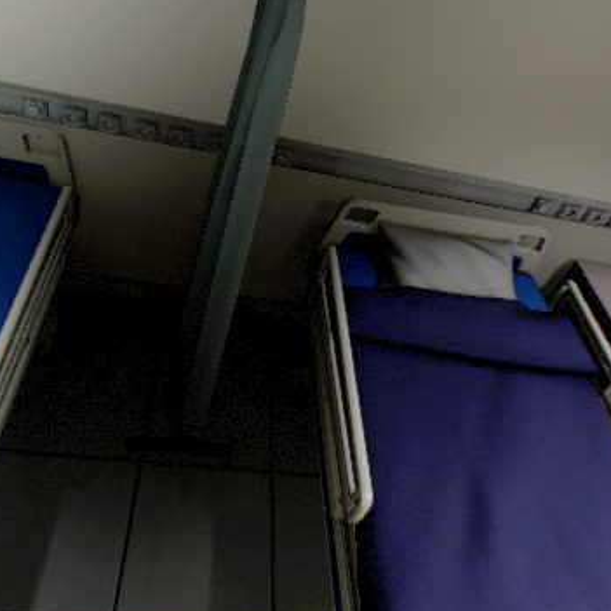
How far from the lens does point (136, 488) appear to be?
2.13m

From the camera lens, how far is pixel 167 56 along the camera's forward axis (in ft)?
5.86

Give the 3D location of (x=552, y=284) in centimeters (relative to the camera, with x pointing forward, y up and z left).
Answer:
(279, 13, -122)

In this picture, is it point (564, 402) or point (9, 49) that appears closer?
point (9, 49)

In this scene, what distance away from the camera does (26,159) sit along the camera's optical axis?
2.02m

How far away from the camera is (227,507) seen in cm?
218

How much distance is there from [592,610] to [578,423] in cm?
57

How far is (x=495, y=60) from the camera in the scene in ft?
6.12

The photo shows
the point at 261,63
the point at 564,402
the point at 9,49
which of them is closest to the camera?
the point at 261,63

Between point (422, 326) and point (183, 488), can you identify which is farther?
point (183, 488)

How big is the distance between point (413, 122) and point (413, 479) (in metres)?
1.23

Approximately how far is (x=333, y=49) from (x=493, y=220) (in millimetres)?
1008

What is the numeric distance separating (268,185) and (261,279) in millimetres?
555

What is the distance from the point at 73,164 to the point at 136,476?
1.20 metres

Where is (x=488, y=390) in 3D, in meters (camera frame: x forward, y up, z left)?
(1.99, -0.27, -0.62)

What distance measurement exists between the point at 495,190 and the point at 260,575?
1674 millimetres

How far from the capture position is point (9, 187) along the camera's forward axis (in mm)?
2014

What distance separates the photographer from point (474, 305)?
214cm

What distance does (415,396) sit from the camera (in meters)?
1.89

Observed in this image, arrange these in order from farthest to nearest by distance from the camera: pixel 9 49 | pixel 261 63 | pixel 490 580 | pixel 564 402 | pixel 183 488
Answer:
1. pixel 183 488
2. pixel 564 402
3. pixel 9 49
4. pixel 490 580
5. pixel 261 63

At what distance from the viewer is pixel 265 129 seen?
3.65 feet

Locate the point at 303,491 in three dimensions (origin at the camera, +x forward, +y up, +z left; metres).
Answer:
(2.30, -0.69, 0.01)

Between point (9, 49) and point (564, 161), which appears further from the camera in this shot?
point (564, 161)
